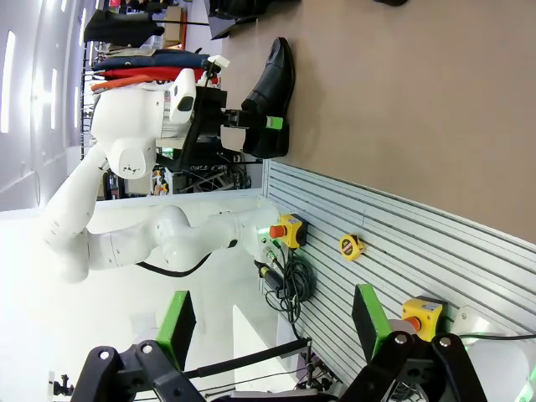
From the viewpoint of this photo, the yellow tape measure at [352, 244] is 0.691 metres away.
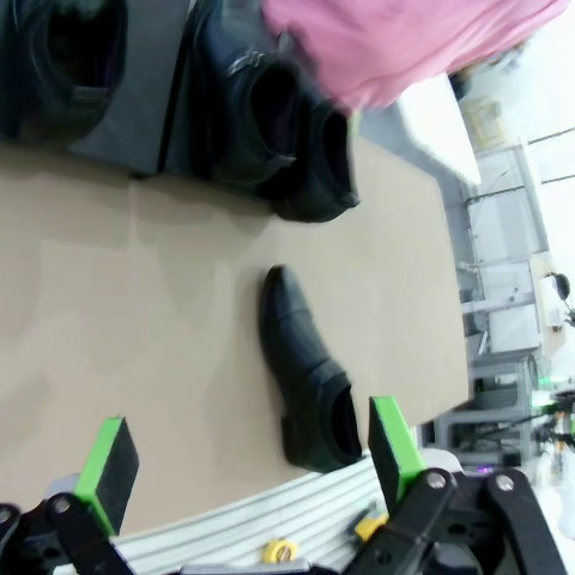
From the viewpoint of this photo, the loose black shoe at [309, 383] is 0.502 metres away.
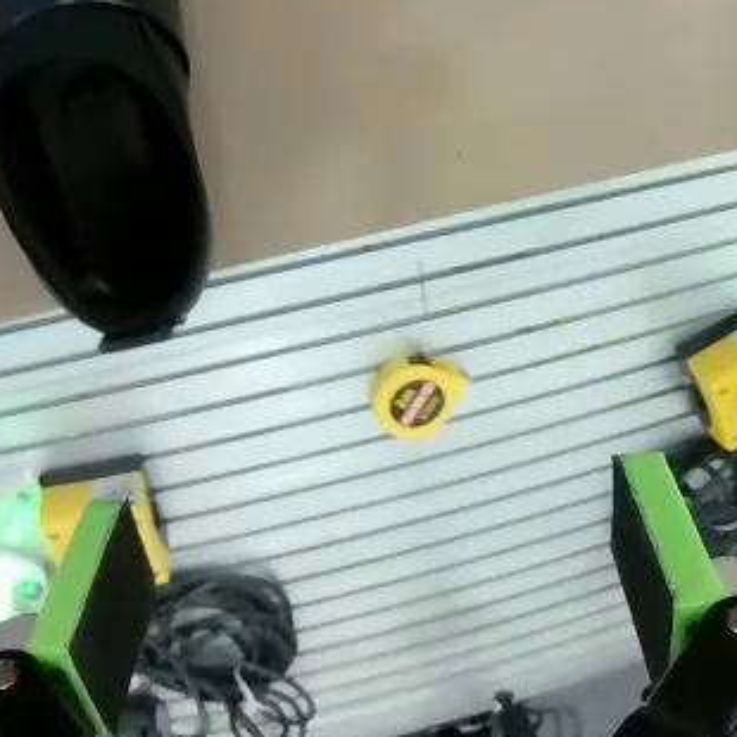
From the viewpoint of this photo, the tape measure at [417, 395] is 0.588 metres away.
